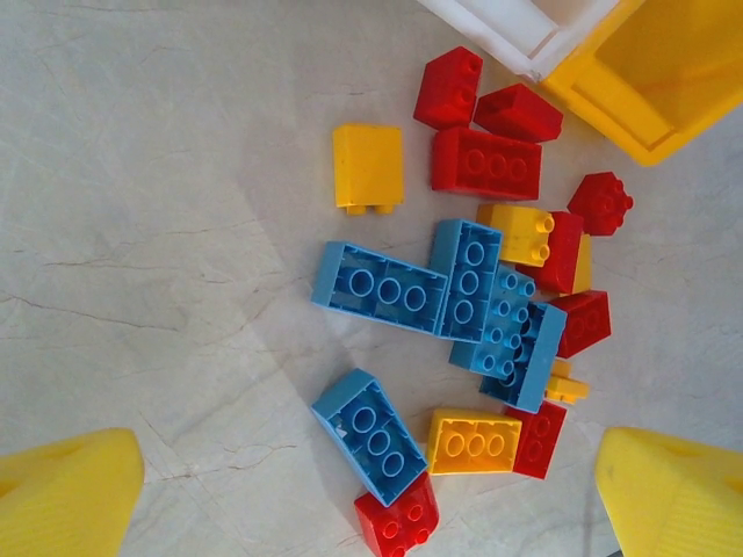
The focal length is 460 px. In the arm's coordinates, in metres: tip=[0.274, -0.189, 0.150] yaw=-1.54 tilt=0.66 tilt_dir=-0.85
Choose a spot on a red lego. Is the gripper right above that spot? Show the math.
Red lego: at (447, 95)
Going straight down, the gripper lands at: (217, 345)
Error right in the picture ≈ 0.107 m
Error up in the picture ≈ 0.119 m
Picture right, in the arm's axes = (cos(yaw), sin(yaw)) = (cos(-1.54), sin(-1.54)) = (0.031, -1.000)
Picture up, in the arm's axes = (-sin(yaw), cos(yaw)) = (1.000, 0.031)
Move = error right * picture right + error up * picture up = 0.107 * (0.031, -1.000) + 0.119 * (1.000, 0.031) = (0.122, -0.103) m
Goal = tip + move = (0.274, -0.189) + (0.122, -0.103) = (0.396, -0.292) m
Distance to move = sqrt(0.122^2 + (-0.103)^2) = 0.160 m
Lined up (within 0.02 m)? 0.160 >= 0.02, so no
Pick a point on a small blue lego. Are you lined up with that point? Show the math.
Small blue lego: at (466, 252)
Going straight down, the gripper lands at: (217, 345)
Error right in the picture ≈ 0.124 m
Error up in the picture ≈ 0.041 m
Picture right, in the arm's axes = (cos(yaw), sin(yaw)) = (cos(-1.54), sin(-1.54)) = (0.031, -1.000)
Picture up, in the arm's axes = (-sin(yaw), cos(yaw)) = (1.000, 0.031)
Move = error right * picture right + error up * picture up = 0.124 * (0.031, -1.000) + 0.041 * (1.000, 0.031) = (0.045, -0.123) m
Goal = tip + move = (0.274, -0.189) + (0.045, -0.123) = (0.319, -0.312) m
Distance to move = sqrt(0.045^2 + (-0.123)^2) = 0.131 m
Lined up (within 0.02 m)? 0.131 >= 0.02, so no
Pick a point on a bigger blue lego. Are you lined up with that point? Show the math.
Bigger blue lego: at (354, 411)
Going straight down, the gripper lands at: (217, 345)
Error right in the picture ≈ 0.058 m
Error up in the picture ≈ -0.034 m
Picture right, in the arm's axes = (cos(yaw), sin(yaw)) = (cos(-1.54), sin(-1.54)) = (0.031, -1.000)
Picture up, in the arm's axes = (-sin(yaw), cos(yaw)) = (1.000, 0.031)
Move = error right * picture right + error up * picture up = 0.058 * (0.031, -1.000) + (-0.034) * (1.000, 0.031) = (-0.032, -0.059) m
Goal = tip + move = (0.274, -0.189) + (-0.032, -0.059) = (0.242, -0.248) m
Distance to move = sqrt((-0.032)^2 + (-0.059)^2) = 0.067 m
Lined up (within 0.02 m)? 0.067 >= 0.02, so no
